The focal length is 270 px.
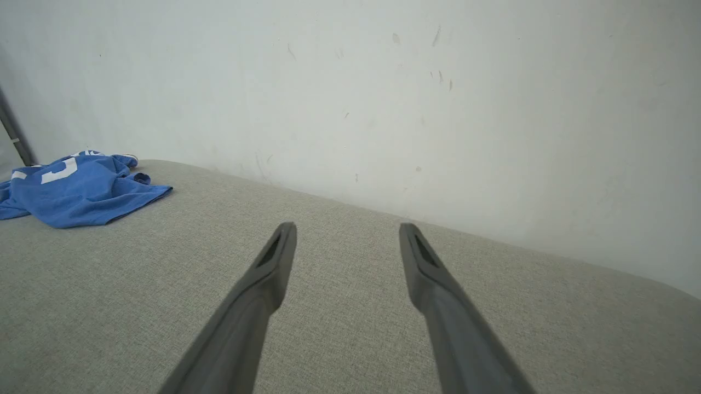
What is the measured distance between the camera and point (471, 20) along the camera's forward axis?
382 mm

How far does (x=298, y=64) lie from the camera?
0.52 meters

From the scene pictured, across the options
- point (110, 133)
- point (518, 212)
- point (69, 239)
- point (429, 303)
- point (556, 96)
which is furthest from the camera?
point (110, 133)

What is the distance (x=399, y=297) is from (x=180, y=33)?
28.09 inches

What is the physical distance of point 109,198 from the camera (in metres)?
0.39

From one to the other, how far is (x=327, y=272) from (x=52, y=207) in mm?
407

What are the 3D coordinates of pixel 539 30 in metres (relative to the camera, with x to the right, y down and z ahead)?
(0.261, -0.225, 0.356)

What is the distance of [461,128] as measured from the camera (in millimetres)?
452

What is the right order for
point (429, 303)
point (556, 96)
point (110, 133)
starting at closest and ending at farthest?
1. point (429, 303)
2. point (556, 96)
3. point (110, 133)

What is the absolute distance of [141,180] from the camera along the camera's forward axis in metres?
0.46

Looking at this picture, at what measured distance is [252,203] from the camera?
17.29 inches

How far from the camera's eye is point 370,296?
0.28m

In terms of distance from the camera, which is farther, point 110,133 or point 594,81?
point 110,133

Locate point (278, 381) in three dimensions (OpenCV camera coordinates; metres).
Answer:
(-0.053, 0.141, 0.204)

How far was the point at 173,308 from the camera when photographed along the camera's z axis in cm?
25.2

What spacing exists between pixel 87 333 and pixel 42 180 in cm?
35.3

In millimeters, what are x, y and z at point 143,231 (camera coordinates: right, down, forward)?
(-267, 47, 350)

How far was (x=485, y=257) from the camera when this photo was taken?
0.36 meters

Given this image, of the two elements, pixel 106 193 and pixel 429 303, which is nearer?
pixel 429 303

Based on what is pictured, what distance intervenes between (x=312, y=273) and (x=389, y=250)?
4.20 inches

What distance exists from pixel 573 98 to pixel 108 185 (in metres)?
0.69

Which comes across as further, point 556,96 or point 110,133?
point 110,133

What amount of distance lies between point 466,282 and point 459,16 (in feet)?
1.21
